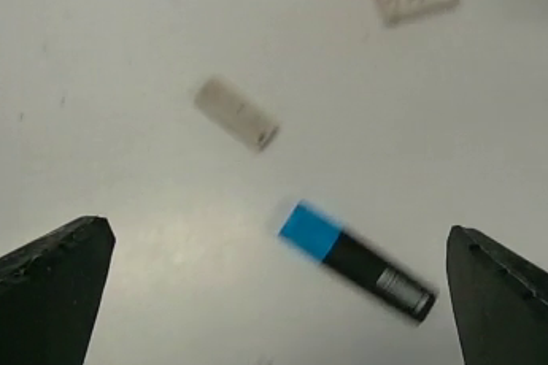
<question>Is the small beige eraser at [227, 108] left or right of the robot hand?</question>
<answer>Left</answer>
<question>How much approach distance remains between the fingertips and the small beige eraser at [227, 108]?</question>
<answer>201 millimetres</answer>
